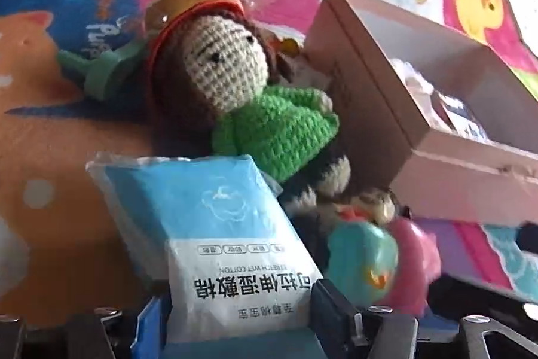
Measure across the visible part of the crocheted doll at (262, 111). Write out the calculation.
True size ≈ 12.1 cm
Endpoints: (167, 37), (349, 179)
Size in pixels = √((349 − 167)² + (179 − 37)²) = 231 px
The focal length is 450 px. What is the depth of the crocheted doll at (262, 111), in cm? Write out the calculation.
Depth = focal length × true size / size in pixels = 450 × 12.1 / 231 = 23.6 cm
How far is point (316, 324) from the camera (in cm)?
11.5
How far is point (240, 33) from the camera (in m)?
0.231
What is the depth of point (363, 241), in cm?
18.3
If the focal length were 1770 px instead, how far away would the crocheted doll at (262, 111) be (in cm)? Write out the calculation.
Depth = focal length × true size / size in pixels = 1770 × 12.1 / 231 = 92.7 cm
